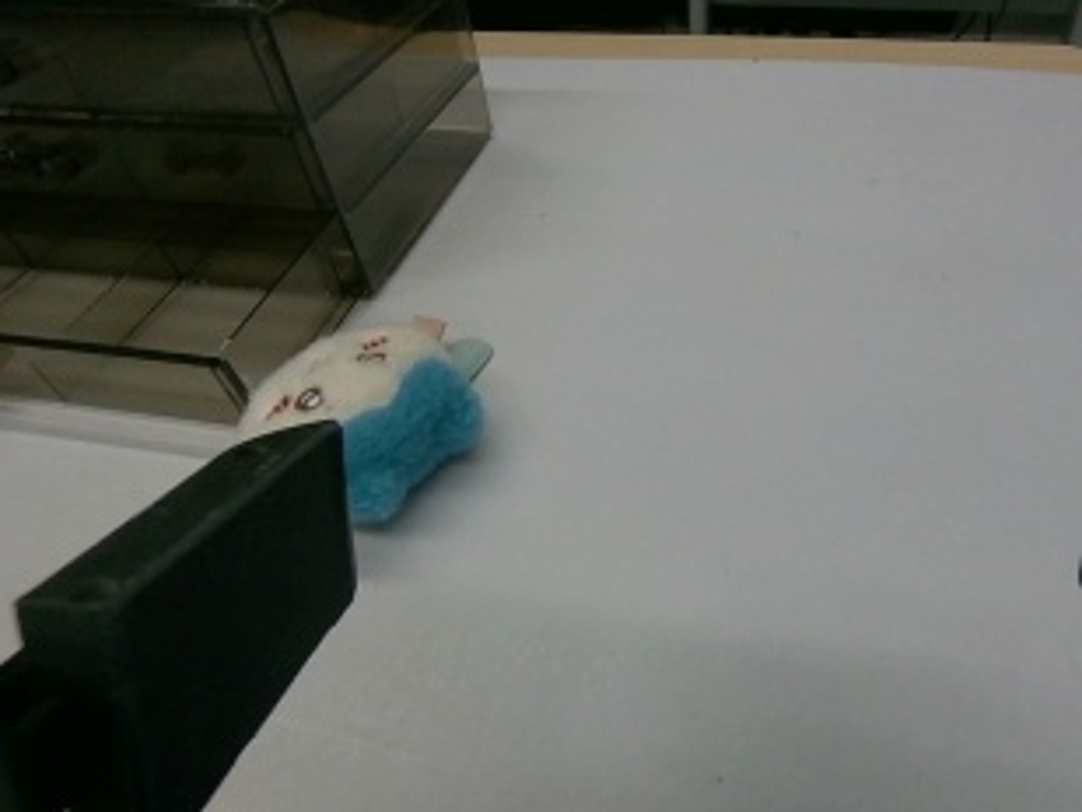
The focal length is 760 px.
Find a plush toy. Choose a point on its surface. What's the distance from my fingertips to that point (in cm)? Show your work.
Where the fingertips would meet: pixel (706, 442), depth ≈ 11.2 cm
Plush toy: pixel (383, 376), depth ≈ 20.2 cm
Forward = object depth − fingertip depth = 20.2 − 11.2 = 9.0 cm
Right of the fingertips ≈ -7.9 cm
Down from the fingertips ≈ -1.2 cm
Distance = √(forward² + right² + down²) = √(9.0² + (-7.9)² + (-1.2)²) = 12.0 cm
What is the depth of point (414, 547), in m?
0.204
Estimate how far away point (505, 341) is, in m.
0.262
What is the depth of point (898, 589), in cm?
18.5
